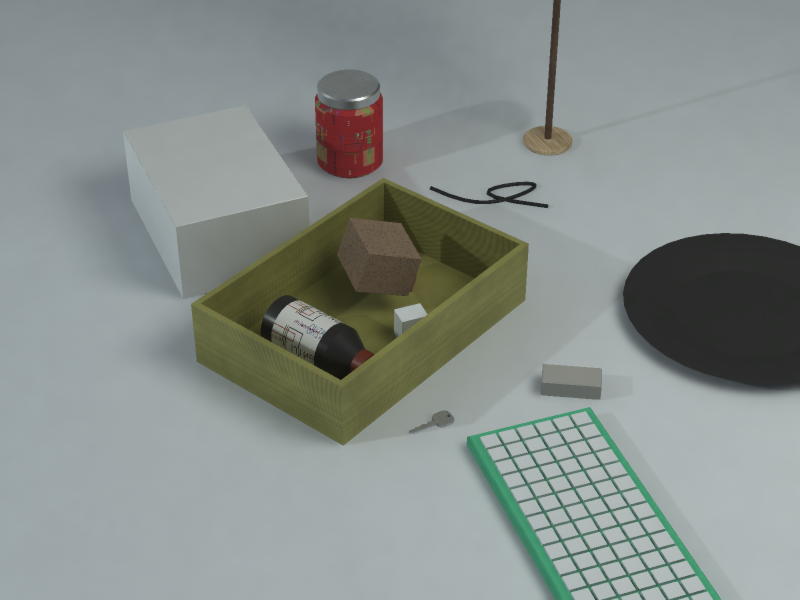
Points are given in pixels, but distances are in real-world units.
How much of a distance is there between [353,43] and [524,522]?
946 millimetres

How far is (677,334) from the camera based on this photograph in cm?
164.5

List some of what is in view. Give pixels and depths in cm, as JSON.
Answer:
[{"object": "block", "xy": [571, 381], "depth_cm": 156.9}, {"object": "key", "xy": [437, 420], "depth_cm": 154.6}]

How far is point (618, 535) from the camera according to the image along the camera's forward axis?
1403 millimetres

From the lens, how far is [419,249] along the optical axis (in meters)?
1.769

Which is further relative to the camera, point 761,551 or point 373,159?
point 373,159

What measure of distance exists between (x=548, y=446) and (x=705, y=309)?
11.60 inches

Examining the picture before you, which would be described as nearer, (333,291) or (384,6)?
(333,291)

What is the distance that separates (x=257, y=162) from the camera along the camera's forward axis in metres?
1.747

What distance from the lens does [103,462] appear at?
150.2 cm

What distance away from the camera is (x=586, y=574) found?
1366mm

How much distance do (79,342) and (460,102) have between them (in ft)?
2.116

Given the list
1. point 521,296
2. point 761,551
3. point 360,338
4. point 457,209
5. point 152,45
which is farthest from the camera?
point 152,45

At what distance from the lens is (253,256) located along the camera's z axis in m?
1.711

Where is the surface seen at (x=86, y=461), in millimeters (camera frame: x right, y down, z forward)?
(-299, 154, 1503)

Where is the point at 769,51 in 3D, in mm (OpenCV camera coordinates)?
(504, -339, 2150)

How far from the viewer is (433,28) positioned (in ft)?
7.224

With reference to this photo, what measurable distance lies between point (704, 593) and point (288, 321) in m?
0.500
